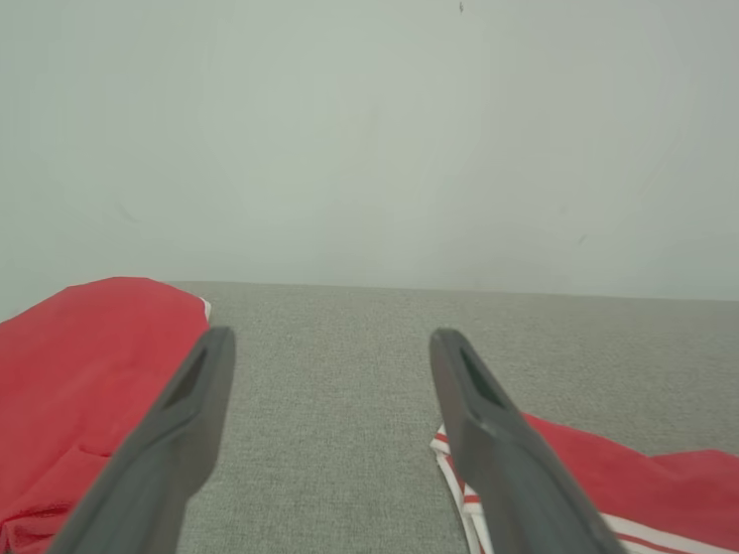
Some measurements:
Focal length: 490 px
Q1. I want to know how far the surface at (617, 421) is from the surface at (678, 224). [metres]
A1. 0.435 meters

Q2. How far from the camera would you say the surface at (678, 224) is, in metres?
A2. 0.630 meters

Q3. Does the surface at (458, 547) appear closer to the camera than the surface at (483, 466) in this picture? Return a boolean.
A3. false

